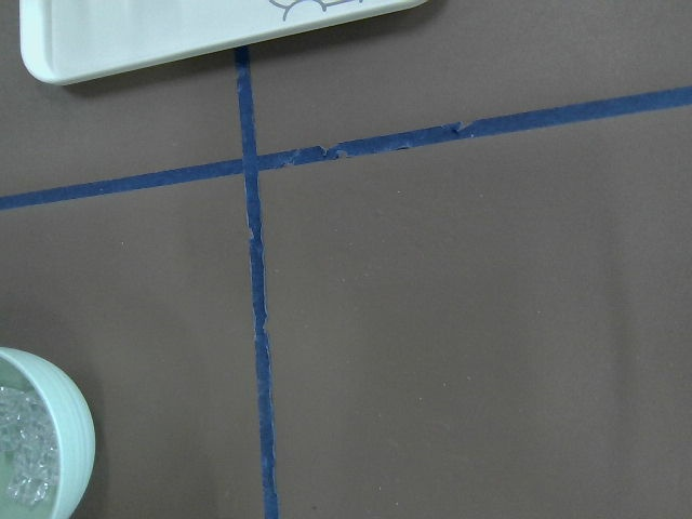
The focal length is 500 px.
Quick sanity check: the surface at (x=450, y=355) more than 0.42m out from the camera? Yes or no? no
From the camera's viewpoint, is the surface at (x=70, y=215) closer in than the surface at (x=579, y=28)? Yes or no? no
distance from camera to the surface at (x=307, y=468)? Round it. 0.30m
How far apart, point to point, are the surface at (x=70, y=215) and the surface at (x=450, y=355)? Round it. 0.28m
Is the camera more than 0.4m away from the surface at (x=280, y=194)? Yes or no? no
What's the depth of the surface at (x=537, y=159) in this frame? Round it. 0.28m
